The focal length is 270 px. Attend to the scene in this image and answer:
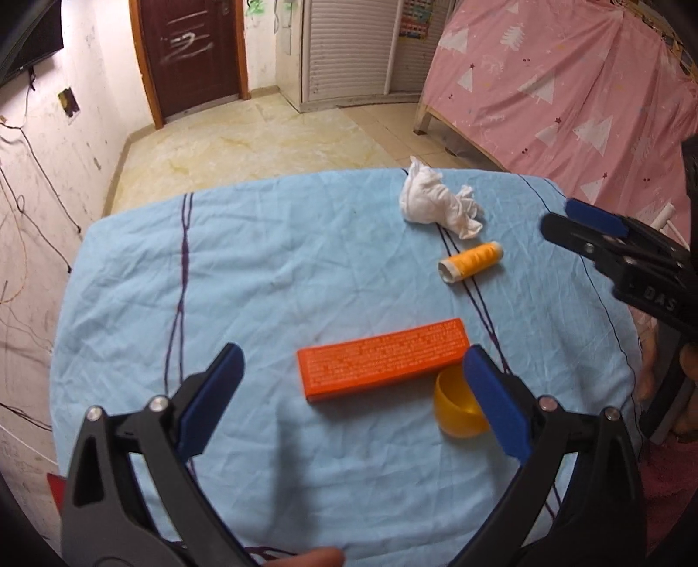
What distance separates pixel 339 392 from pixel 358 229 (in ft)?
0.389

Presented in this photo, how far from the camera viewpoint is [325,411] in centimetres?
13.0

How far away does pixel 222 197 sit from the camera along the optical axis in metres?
0.202

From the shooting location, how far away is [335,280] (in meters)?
0.173

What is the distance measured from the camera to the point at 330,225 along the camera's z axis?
0.642 feet

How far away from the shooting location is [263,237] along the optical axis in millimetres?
184

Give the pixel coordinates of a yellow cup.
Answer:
[458,406]

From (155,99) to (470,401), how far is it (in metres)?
2.620

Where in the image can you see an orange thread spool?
(471, 262)

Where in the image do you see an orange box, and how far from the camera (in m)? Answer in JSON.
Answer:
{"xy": [384, 364], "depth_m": 0.125}

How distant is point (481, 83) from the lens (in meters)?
1.089

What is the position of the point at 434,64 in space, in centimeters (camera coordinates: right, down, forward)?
(51.6, -133.5, 125.5)

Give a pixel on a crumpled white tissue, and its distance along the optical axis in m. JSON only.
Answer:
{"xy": [439, 201], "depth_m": 0.188}

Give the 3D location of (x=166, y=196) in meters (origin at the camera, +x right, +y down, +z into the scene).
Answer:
(-1.057, -0.451, 1.210)

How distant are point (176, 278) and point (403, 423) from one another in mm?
173

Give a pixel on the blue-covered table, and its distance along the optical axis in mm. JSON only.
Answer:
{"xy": [262, 262], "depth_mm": 174}

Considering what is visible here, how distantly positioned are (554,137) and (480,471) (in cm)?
143.6

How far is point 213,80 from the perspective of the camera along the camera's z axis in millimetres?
1609

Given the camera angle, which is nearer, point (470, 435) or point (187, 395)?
point (187, 395)

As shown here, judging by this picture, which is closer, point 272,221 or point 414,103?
point 272,221

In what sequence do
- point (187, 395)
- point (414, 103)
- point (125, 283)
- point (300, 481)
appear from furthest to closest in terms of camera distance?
1. point (414, 103)
2. point (125, 283)
3. point (300, 481)
4. point (187, 395)

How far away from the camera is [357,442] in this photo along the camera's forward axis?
0.122 meters
